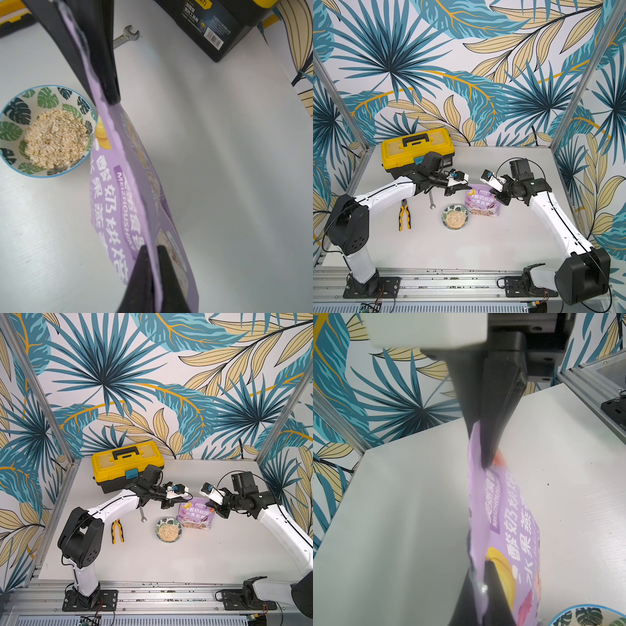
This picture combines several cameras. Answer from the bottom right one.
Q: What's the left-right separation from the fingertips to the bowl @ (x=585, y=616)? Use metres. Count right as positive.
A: 0.111
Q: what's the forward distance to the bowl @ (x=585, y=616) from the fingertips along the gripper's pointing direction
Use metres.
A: 0.037
